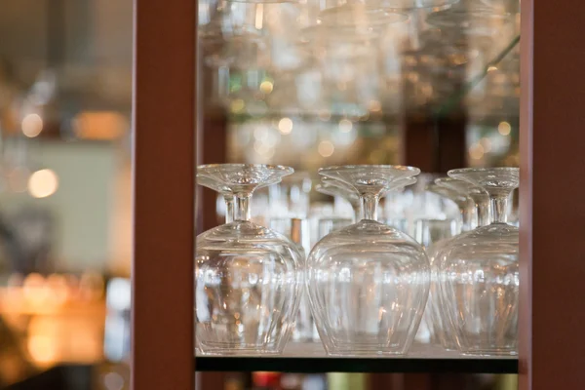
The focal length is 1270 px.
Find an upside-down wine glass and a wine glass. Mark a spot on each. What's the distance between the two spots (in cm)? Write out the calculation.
Upside-down wine glass: pixel (246, 271), depth ≈ 89.8 cm
Wine glass: pixel (369, 274), depth ≈ 90.2 cm
Difference in the image plane ≈ 8.7 cm
Depth difference = 90.2 − 89.8 = 0.4 cm
Total distance = √(difference in the image plane² + depth difference²) = √(8.7² + 0.4²) = 8.7 cm
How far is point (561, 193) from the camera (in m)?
0.810
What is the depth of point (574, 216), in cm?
81.0
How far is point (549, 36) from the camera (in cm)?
81.6
